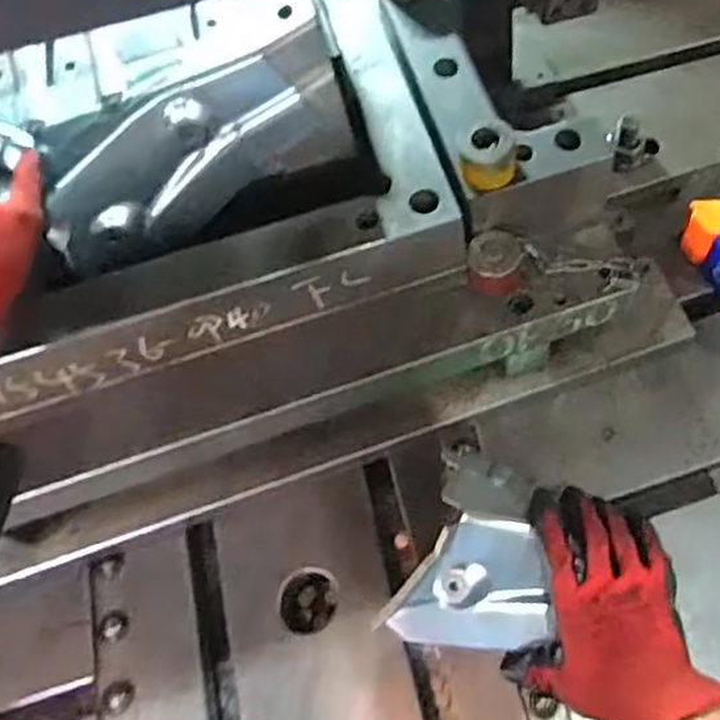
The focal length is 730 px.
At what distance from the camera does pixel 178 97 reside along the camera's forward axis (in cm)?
49.2

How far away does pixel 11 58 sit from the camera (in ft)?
1.704

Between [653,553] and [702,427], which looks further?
[702,427]

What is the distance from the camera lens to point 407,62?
1.798 ft

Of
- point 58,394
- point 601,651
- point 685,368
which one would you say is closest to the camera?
point 601,651

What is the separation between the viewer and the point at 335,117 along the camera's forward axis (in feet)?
1.680

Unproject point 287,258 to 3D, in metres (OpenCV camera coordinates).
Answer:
(-0.043, -0.069, 0.493)

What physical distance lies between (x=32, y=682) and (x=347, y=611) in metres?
0.249

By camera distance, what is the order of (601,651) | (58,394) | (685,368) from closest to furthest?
(601,651)
(58,394)
(685,368)

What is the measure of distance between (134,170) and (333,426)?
257 millimetres

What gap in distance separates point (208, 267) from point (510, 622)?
0.333 metres

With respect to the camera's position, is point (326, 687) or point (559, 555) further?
point (326, 687)

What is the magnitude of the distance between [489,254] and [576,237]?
0.084 metres

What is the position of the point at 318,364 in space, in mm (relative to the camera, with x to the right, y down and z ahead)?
(-25, 1, 552)

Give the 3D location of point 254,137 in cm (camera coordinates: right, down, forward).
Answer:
(-6.8, -15.6, 51.5)

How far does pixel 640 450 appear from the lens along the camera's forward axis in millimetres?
594

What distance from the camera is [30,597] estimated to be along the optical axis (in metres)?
0.655

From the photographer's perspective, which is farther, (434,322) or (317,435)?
(317,435)

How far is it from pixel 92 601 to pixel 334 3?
0.511 m

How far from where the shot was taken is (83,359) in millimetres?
519

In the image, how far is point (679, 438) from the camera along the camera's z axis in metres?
0.590

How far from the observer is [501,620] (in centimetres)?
55.1

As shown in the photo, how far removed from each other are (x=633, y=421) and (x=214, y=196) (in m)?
0.383
